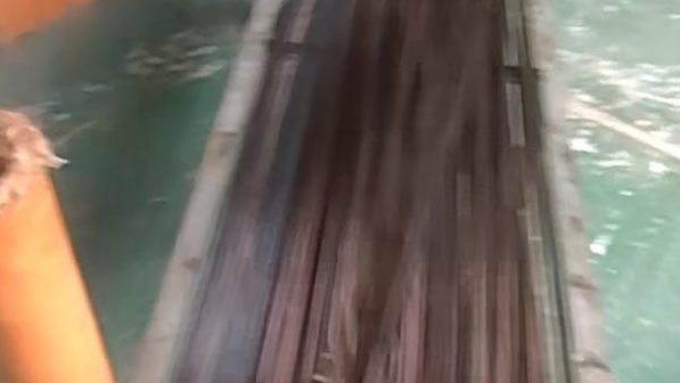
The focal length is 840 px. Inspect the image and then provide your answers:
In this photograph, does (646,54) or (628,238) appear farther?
(646,54)

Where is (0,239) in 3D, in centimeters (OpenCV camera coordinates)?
(-22.5, 3.2, 57.5)

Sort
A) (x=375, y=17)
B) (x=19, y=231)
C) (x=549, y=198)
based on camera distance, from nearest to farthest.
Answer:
(x=19, y=231) → (x=549, y=198) → (x=375, y=17)

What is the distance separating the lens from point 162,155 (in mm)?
2076

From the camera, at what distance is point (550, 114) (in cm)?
155.4

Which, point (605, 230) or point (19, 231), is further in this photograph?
point (605, 230)

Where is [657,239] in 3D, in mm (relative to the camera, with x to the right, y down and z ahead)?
(773, 117, 1994)

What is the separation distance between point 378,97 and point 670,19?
158.1 cm

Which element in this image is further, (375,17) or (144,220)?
(144,220)

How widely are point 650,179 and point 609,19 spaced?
0.772 m

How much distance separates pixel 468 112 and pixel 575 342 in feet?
1.738

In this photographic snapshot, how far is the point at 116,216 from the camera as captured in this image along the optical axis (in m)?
2.031

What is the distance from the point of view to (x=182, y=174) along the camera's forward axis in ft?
6.772

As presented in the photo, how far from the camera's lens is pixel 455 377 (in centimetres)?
104.0

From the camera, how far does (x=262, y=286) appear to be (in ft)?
3.812

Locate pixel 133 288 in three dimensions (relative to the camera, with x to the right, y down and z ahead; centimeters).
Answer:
(-48.3, 22.9, 202.4)

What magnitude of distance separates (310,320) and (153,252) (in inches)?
39.13

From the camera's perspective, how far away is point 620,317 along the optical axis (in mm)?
1795

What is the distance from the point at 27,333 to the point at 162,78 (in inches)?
69.94

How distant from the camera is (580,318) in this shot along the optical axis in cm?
113.9

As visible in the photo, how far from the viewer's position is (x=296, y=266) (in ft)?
3.863

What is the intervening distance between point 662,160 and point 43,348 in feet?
6.140

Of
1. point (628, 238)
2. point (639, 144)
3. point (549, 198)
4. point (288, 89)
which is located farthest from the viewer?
point (639, 144)
